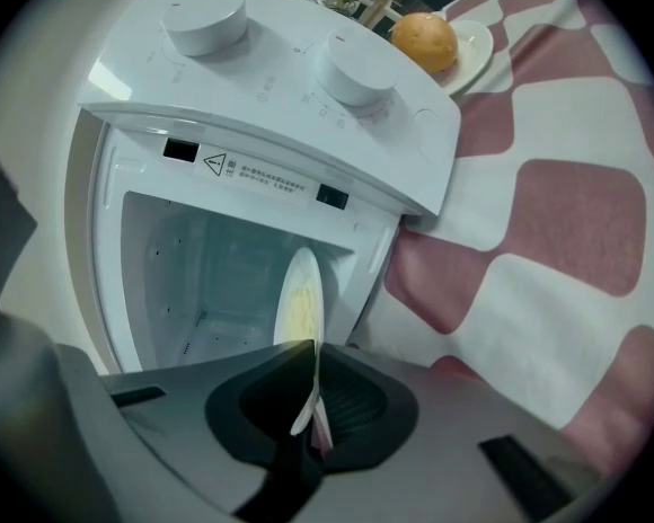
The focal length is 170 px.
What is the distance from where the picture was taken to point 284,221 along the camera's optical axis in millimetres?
106

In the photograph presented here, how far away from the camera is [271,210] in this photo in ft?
0.329

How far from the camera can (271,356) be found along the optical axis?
7.9 cm

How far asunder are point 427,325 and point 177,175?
0.195m

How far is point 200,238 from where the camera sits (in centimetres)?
27.4

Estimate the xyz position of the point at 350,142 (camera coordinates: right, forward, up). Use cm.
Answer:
(1.2, 7.1, 5.7)

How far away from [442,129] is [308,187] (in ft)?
0.332

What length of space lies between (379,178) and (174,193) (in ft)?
0.397

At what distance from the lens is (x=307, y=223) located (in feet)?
0.366

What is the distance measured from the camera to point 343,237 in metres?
0.125

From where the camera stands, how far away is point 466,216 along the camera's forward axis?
0.100 meters

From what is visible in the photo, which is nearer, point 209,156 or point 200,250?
point 209,156

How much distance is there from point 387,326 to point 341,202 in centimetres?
11.4

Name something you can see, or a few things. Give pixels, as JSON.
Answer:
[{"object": "plate", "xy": [299, 294]}]

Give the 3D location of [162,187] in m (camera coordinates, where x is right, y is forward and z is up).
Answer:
(-0.099, 0.072, 0.045)

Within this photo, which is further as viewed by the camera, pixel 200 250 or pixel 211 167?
pixel 200 250

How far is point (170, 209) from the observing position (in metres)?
0.134

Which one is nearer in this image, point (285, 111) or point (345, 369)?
point (285, 111)
